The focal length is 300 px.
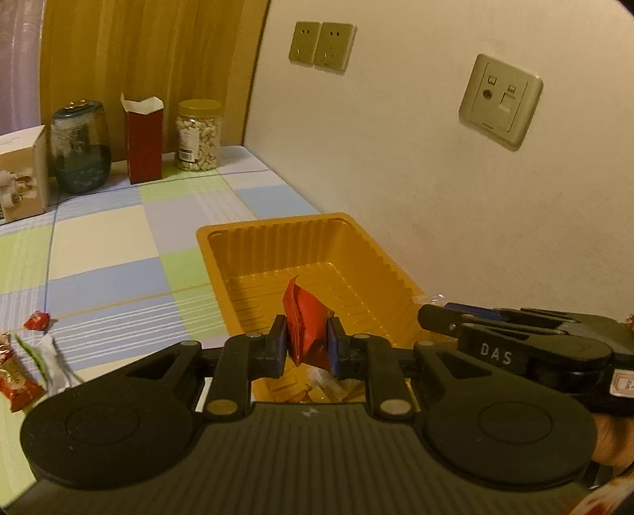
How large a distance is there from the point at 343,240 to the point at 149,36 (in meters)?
0.56

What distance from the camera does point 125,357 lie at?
0.789 feet

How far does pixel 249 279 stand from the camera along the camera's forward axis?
0.36 meters

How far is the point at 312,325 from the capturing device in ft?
0.45

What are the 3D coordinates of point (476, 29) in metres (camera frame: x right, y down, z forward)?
(0.195, -0.257, 0.229)

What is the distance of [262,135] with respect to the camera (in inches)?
25.37

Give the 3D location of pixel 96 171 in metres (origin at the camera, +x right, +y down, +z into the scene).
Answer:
(-0.383, -0.144, 0.423)

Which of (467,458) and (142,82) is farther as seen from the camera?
(142,82)

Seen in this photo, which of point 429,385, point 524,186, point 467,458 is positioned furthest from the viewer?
point 524,186

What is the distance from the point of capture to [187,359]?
81mm

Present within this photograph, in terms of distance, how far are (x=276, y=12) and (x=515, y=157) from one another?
0.57 meters

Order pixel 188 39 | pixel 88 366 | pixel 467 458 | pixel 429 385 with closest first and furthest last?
pixel 467 458
pixel 429 385
pixel 88 366
pixel 188 39

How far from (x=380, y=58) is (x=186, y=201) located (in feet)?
1.27

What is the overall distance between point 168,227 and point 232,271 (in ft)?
0.48

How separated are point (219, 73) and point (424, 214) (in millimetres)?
537

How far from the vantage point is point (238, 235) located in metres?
0.34

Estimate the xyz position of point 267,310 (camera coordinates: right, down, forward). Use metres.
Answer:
(-0.047, 0.068, 0.332)

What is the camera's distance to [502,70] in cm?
22.3

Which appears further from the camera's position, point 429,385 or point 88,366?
point 88,366

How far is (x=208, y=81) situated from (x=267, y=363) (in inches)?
25.95

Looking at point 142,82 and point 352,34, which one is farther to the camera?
point 142,82

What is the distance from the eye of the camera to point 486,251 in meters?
0.30

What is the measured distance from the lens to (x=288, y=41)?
494mm
